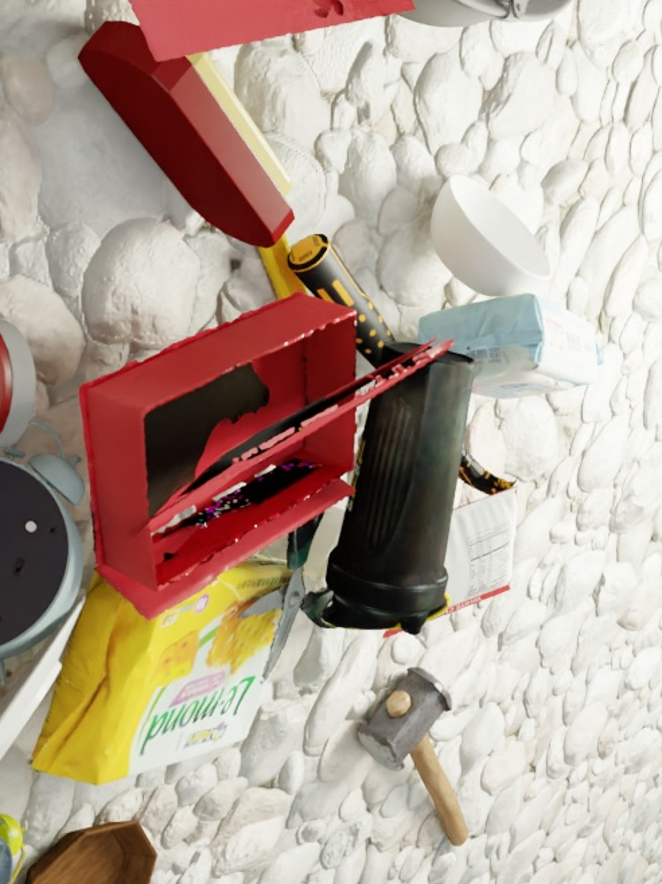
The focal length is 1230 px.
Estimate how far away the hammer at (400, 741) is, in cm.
133.3
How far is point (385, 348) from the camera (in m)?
0.99
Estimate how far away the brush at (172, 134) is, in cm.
77.7
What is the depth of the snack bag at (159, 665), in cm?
91.4
